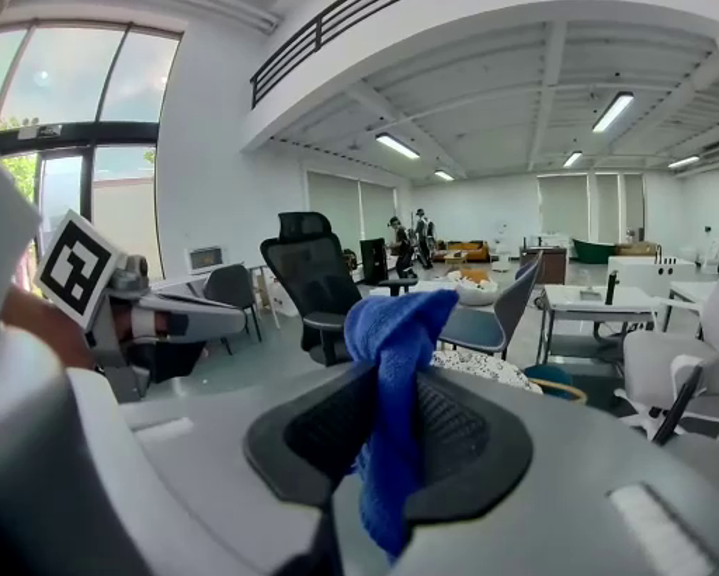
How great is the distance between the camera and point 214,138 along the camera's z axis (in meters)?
2.304

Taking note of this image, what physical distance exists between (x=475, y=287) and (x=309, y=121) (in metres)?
3.381

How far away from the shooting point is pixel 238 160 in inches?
104.52

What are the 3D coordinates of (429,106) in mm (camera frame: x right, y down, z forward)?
(830, -2347, 2062)

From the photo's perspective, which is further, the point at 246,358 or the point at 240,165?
the point at 240,165

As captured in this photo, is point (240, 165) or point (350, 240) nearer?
point (240, 165)

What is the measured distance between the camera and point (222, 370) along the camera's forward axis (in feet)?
5.629

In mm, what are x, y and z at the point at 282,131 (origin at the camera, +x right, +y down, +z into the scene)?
(-1231, -2288, 2659)

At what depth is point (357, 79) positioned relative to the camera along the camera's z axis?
1351mm

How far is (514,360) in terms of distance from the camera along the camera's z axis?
1483 mm

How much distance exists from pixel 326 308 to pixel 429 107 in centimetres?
283.1

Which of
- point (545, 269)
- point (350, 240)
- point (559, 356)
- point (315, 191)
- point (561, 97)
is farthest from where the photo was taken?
point (350, 240)

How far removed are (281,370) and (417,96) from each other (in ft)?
10.491

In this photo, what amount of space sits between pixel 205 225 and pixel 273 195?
3.745ft

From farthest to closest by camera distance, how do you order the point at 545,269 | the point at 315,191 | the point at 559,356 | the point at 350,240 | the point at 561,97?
the point at 350,240, the point at 315,191, the point at 545,269, the point at 561,97, the point at 559,356

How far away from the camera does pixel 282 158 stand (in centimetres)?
315.2

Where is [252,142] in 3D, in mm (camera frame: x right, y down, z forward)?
(-1544, -1920, 2421)

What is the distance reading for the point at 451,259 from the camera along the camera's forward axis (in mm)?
4433

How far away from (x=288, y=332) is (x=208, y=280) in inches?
40.97

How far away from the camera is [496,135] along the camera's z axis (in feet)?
8.717

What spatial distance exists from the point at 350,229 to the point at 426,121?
9.046 ft

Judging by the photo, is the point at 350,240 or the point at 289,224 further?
the point at 350,240

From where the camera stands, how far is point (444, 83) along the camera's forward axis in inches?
61.65
